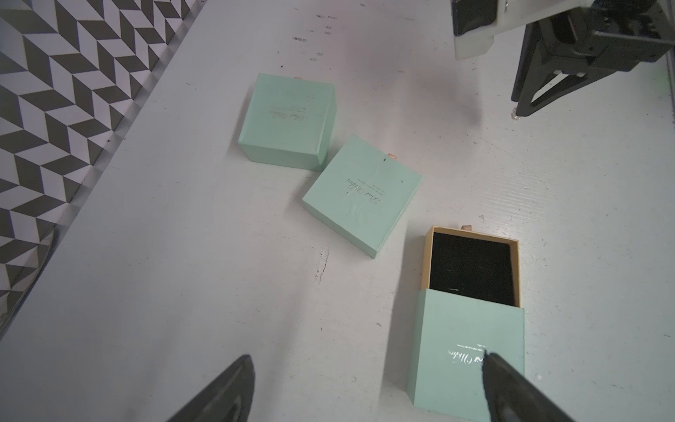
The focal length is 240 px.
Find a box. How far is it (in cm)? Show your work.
Position in the image: (287, 129)
Endpoints: (281, 165), (294, 78)
Size in pixels = sqrt((294 - 281)**2 + (165 - 78)**2) = 88 px
Actual size ~ 9.4 cm
Depth = focal length * actual size / size in pixels = 240 * 9.4 / 88 = 25.6 cm
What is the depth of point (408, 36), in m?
0.340
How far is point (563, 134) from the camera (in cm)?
29.8
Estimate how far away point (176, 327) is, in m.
0.234
